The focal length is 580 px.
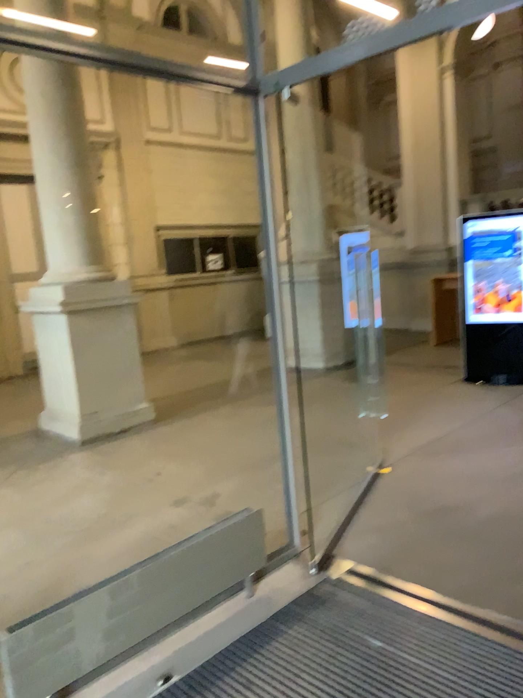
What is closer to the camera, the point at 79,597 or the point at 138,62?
the point at 79,597

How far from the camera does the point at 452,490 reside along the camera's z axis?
11.8 ft

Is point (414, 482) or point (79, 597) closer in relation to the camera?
point (79, 597)

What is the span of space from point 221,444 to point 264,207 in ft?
8.41

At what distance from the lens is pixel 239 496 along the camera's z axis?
3.83 m

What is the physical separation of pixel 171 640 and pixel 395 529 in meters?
1.38

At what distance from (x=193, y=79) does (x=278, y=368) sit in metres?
1.36

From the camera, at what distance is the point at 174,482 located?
13.6ft

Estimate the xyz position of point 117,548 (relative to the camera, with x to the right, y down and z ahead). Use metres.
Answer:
(-0.82, 1.13, 3.25)

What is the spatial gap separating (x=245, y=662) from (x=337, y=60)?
2.42 meters

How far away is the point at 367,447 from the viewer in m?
4.55

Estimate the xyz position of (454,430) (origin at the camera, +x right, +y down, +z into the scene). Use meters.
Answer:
(1.56, 0.68, 4.70)

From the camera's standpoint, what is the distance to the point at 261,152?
9.13 ft

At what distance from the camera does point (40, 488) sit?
428cm

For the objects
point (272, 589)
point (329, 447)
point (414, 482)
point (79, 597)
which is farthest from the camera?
point (329, 447)

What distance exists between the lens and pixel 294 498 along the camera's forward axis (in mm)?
3244

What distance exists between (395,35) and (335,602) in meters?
2.35

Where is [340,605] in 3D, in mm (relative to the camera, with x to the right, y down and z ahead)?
(341, 1131, 2539)

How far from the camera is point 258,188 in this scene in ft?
9.14

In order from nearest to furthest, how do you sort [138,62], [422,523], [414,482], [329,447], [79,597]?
1. [79,597]
2. [138,62]
3. [422,523]
4. [414,482]
5. [329,447]

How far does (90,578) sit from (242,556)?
0.90 m

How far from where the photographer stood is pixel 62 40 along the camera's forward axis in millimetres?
2027

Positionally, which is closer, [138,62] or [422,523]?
[138,62]
